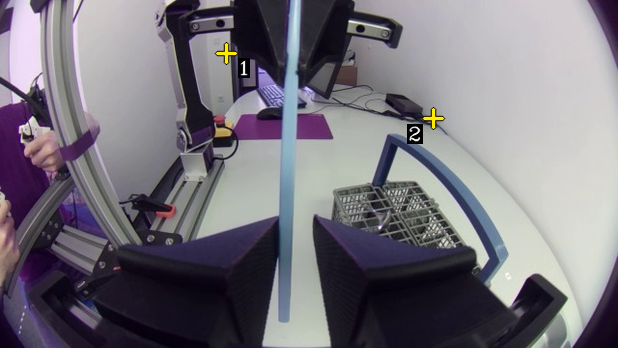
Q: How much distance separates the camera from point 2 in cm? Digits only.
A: 94.0
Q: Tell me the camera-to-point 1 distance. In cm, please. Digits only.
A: 243.2
